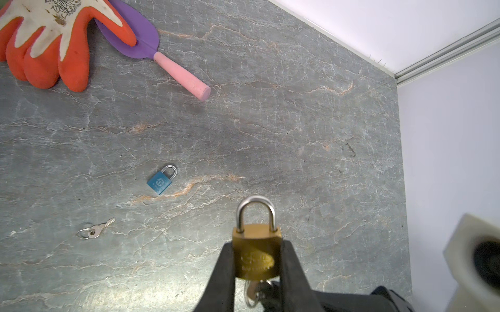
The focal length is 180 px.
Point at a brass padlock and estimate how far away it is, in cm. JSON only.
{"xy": [257, 239], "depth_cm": 8.5}
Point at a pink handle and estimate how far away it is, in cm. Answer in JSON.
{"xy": [195, 86], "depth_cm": 27.9}
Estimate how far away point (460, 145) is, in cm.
45.9
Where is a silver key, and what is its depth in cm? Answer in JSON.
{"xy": [96, 229], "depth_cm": 23.0}
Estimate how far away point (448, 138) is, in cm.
48.0
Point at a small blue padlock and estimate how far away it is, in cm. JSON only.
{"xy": [160, 181], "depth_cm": 26.0}
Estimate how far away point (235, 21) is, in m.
0.37
